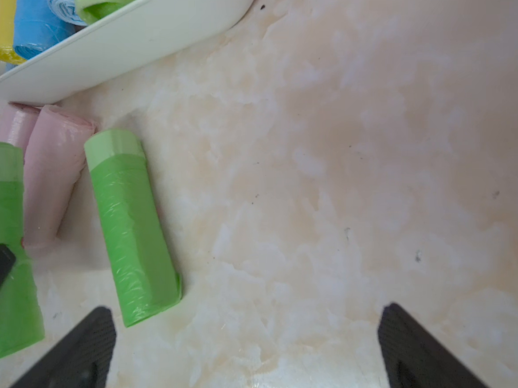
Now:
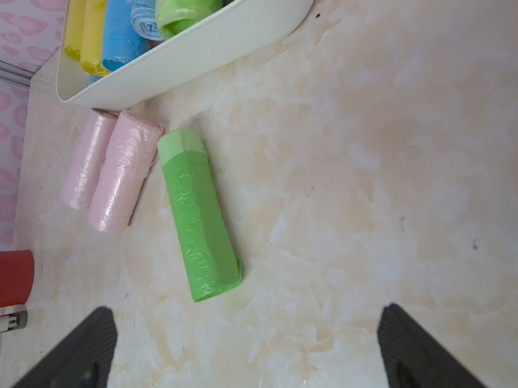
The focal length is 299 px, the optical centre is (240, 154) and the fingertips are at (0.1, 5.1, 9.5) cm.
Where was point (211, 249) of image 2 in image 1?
[144, 267]
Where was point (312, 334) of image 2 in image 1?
[256, 354]
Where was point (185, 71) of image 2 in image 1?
[114, 63]
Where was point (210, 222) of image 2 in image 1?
[144, 236]
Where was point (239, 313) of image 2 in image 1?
[179, 333]
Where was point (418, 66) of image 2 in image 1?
[364, 67]
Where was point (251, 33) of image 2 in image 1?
[188, 23]
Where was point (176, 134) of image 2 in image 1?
[107, 135]
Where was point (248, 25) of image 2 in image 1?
[184, 13]
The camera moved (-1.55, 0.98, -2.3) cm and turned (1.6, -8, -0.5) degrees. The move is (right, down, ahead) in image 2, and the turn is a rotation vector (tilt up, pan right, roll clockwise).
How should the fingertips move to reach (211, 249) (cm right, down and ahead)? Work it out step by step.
Same point in image 1: (144, 267)
Lens distortion: small
Without the rotation = (144, 267) rotated by (-1.6, 8, 0.5) degrees = (187, 272)
Parallax in x = 187 - 211 = -24 px
Pixels from centre = 187 - 240 = -53 px
Depth = (focal length * move right - pixels from centre * move ahead) / parallax = (299 * (-1.55) - (-53) * (-2.3)) / (-24) = (-463.45 - 121.9) / (-24) = -585.35 / (-24) = 24.4 cm
Right of the camera: about -2.4 cm
Down from the camera: about 7.3 cm
From the fingertips = (right, down, depth) - fingertips = (-2.4, 7.3, 24.4) - (0.1, 5.1, 9.5) = (-2.5, 2.2, 14.9) cm
If I closed now, would that point be between the fingertips? no
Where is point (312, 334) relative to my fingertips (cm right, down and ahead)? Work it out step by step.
Same point in image 1: (256, 354)
Lens distortion: small
Without the rotation = (256, 354) rotated by (-1.6, 8, 0.5) degrees = (297, 370)
Parallax in y = 370 - 334 = 36 px
Pixels from centre = 370 - 154 = 216 px
Depth = (focal length * move down - pixels from centre * move ahead) / parallax = (299 * 0.98 - 216 * (-2.3)) / 36 = (293.02 - (-496.8)) / 36 = 789.82 / 36 = 21.9 cm
Right of the camera: about 5.3 cm
Down from the camera: about 12.4 cm
From the fingertips = (right, down, depth) - fingertips = (5.3, 12.4, 21.9) - (0.1, 5.1, 9.5) = (5.2, 7.3, 12.4) cm
If I closed now, would that point be between the fingertips? no
